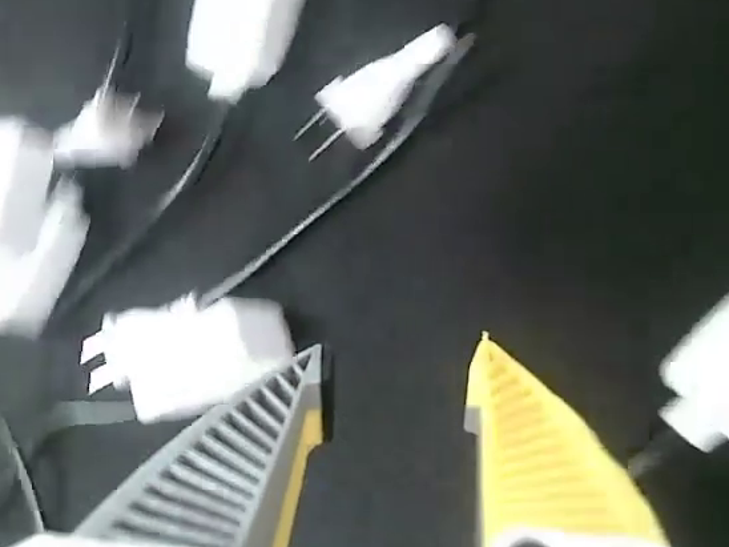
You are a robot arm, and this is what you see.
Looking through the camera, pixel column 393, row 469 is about 0.214 metres away.
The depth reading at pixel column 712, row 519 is 0.163 metres.
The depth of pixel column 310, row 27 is 0.256 metres.
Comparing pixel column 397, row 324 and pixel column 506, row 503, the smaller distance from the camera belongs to pixel column 506, row 503.
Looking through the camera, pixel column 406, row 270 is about 0.221 metres away.
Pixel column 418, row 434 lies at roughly 0.211 metres from the camera.
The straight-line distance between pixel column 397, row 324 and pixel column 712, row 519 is 0.111 metres.
